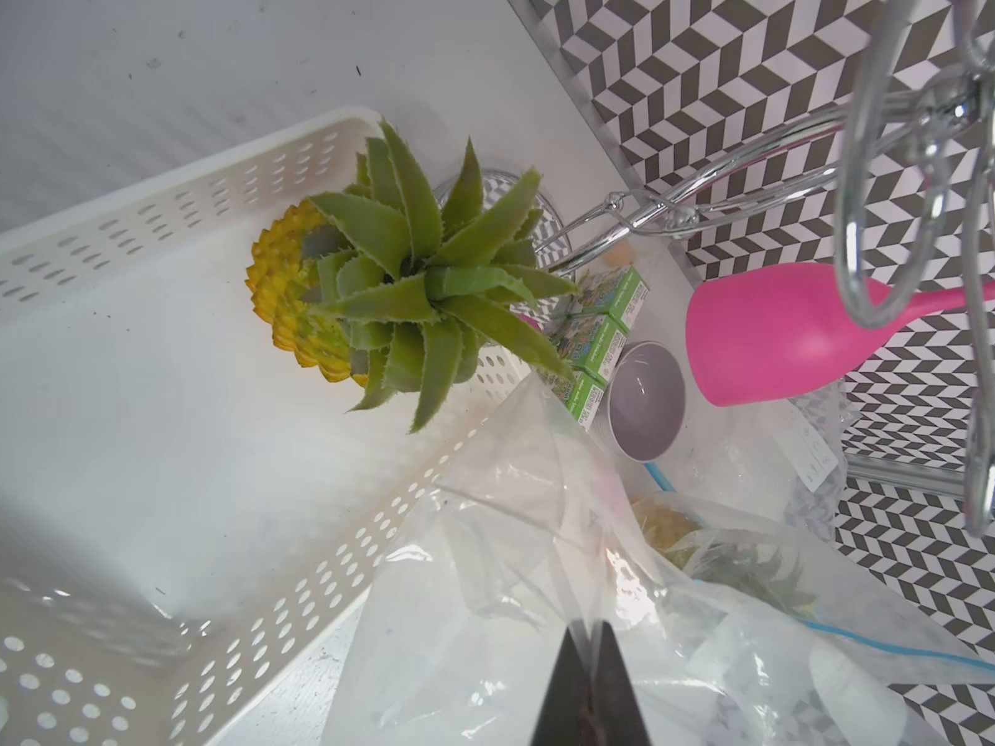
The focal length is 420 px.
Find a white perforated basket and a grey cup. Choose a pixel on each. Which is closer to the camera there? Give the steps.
White perforated basket: pixel (98, 388), depth ~ 23.6 cm
Grey cup: pixel (645, 400), depth ~ 45.9 cm
Compare the depths: 23.6 < 45.9
Answer: white perforated basket
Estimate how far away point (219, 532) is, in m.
0.273
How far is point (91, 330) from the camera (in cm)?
23.2
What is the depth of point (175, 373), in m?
0.255
